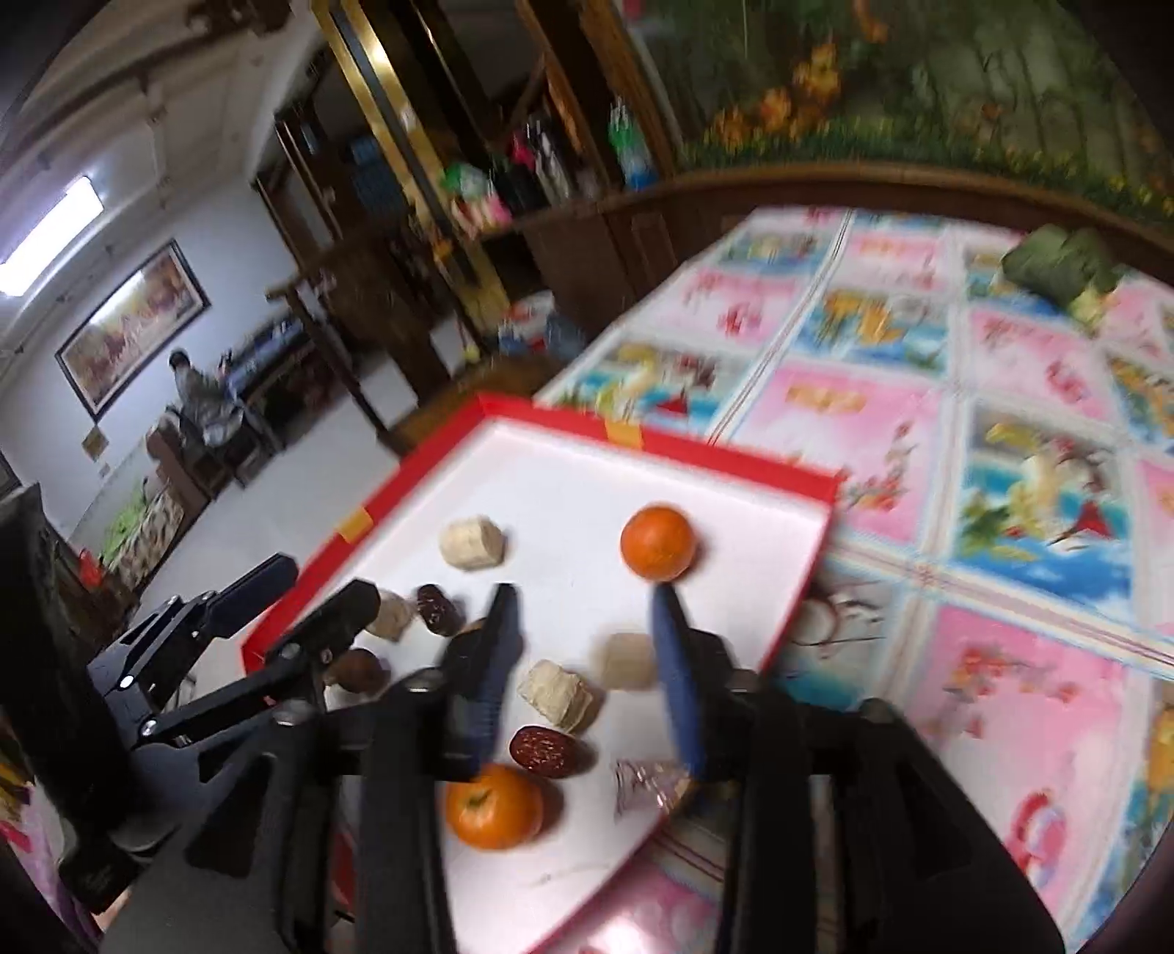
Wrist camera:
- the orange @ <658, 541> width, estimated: 1.3 inches.
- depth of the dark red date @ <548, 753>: 5.6 inches.
